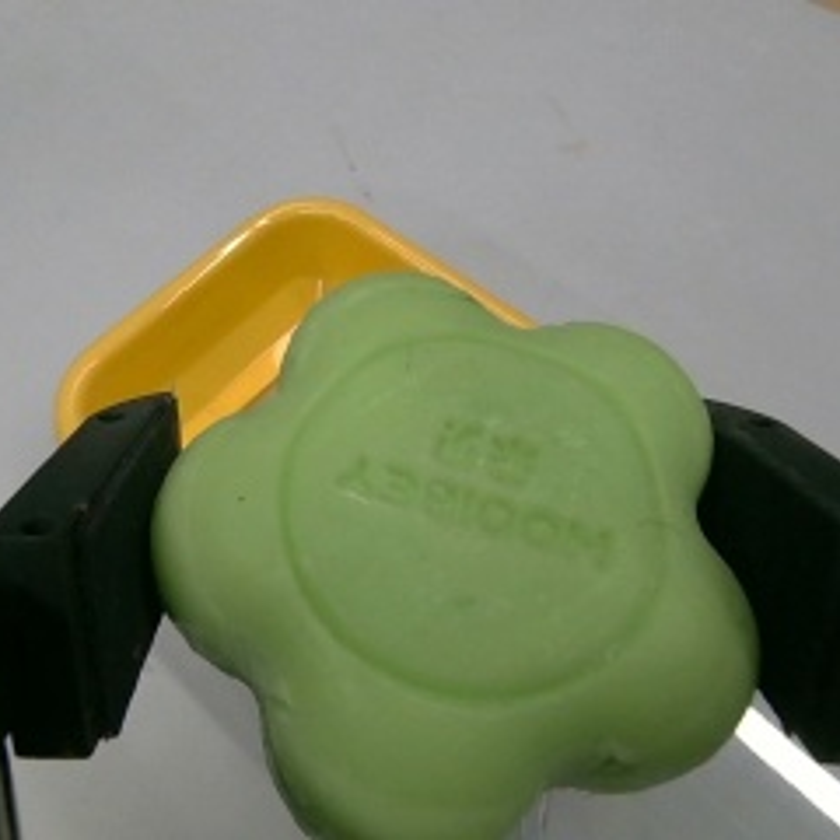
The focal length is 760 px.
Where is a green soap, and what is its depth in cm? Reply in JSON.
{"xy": [446, 572], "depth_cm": 6.3}
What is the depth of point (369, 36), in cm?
28.3
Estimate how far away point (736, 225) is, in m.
0.232
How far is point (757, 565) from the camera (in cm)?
7.8
